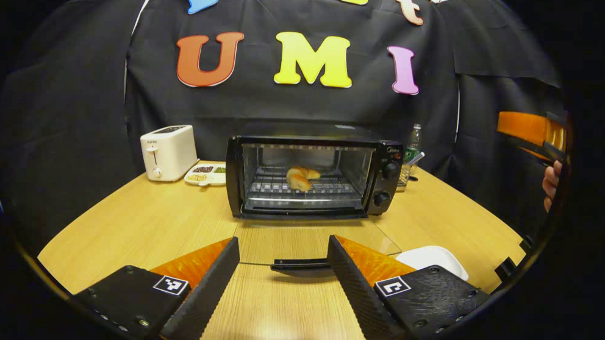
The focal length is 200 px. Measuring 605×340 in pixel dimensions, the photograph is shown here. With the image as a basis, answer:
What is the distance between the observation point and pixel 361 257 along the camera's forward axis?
11.3cm

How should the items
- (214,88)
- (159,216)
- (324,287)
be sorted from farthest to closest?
(214,88), (159,216), (324,287)

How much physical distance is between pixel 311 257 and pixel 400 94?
839mm

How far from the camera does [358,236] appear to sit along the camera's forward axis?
332 millimetres

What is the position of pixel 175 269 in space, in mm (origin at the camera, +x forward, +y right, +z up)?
(82, -72, -69)

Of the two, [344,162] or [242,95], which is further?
[242,95]

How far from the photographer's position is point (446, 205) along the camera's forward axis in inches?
16.52

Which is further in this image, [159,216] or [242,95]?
[242,95]

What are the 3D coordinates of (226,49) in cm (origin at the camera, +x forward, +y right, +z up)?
(58.9, -29.4, 54.3)

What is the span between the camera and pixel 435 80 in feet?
2.42

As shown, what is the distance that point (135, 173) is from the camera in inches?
26.38

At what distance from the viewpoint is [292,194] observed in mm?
401

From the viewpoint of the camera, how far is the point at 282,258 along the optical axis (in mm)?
278

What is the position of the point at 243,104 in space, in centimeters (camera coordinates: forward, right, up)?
(67.8, -22.2, 28.2)

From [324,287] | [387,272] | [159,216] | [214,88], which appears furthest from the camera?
[214,88]

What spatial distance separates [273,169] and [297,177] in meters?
0.14

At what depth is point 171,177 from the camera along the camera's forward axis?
45.4cm

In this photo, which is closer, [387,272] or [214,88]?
[387,272]

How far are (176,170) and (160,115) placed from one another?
386 mm

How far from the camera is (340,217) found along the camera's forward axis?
0.37 metres

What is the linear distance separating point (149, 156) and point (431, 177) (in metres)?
0.92

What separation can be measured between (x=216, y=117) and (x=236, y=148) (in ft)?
1.57

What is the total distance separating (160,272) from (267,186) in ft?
1.15
